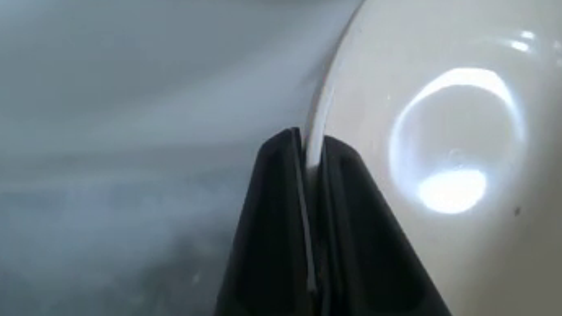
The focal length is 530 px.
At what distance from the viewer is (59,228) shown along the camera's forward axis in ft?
2.51

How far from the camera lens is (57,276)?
757mm

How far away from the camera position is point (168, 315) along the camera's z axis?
31.41 inches

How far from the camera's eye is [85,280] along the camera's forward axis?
768 mm

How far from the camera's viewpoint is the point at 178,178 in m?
0.83

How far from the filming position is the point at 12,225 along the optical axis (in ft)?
2.44

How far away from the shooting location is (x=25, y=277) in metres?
0.74
